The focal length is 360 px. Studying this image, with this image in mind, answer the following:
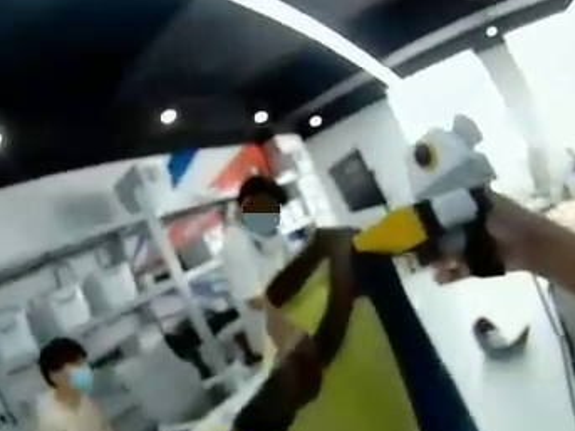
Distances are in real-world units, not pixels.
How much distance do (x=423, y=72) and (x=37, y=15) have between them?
524.5 cm

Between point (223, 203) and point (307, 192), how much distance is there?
1707 mm

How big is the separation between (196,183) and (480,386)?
3.776 metres

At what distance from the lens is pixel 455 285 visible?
4.867 ft

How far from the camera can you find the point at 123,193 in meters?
2.832

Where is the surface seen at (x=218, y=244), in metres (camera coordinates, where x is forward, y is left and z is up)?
(3.089, 0.600, -0.245)

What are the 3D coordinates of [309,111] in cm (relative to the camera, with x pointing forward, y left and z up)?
(513.8, -34.6, 153.9)

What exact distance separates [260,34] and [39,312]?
3.083m

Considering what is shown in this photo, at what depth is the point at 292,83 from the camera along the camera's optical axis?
450.3cm

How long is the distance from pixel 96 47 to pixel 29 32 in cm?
59.8

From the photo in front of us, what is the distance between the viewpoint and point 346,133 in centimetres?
598.3

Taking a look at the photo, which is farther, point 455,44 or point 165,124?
point 455,44

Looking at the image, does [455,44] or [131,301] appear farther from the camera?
[455,44]

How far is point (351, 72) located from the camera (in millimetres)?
4743

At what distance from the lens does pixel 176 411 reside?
64.05 inches

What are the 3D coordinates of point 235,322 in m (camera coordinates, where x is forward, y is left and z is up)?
(2.900, 0.433, -0.901)

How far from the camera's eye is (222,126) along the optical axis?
446.6 centimetres

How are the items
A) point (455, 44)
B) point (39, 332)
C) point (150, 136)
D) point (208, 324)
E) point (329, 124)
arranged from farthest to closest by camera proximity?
point (329, 124) → point (455, 44) → point (150, 136) → point (208, 324) → point (39, 332)

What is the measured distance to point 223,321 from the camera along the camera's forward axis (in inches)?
117.05

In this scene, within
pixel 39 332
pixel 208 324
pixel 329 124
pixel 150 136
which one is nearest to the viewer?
pixel 39 332

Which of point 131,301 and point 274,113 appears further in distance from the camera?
point 274,113

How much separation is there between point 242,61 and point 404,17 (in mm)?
2153

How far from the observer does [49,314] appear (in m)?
1.787
